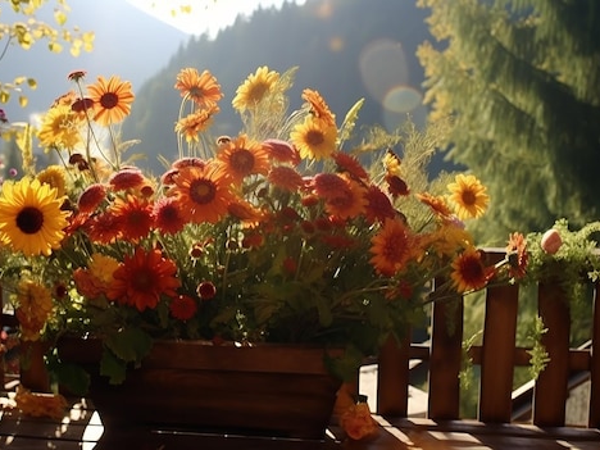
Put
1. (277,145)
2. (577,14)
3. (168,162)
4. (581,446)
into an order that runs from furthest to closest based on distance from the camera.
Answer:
(577,14) → (581,446) → (168,162) → (277,145)

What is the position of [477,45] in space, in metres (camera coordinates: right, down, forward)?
(1.71, -1.73, 7.00)

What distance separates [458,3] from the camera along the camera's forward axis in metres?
7.03

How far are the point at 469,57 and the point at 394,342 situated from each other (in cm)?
584

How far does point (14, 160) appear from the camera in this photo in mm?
13007

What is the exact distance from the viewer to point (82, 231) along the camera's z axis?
104 centimetres

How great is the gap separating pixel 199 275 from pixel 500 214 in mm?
6110

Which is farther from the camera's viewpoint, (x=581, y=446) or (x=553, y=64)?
(x=553, y=64)

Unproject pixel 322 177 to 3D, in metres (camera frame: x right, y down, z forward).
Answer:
(0.03, -0.07, 1.01)

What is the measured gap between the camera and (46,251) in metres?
0.96

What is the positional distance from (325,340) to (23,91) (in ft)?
10.2

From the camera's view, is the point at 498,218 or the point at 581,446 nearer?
the point at 581,446

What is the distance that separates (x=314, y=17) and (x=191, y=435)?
331 inches

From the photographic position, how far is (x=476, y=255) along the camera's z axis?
1.10m

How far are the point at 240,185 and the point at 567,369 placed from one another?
1.07 m

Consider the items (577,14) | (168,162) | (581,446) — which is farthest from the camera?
(577,14)

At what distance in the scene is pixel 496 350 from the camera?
171cm

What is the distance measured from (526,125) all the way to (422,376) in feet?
10.4

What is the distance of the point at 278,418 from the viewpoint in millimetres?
1105

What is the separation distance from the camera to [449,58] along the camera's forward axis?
7.35m

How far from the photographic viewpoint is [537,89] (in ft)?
22.2

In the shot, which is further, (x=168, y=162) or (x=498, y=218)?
(x=498, y=218)

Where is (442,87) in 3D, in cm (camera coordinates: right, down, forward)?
(144, -138, 730)
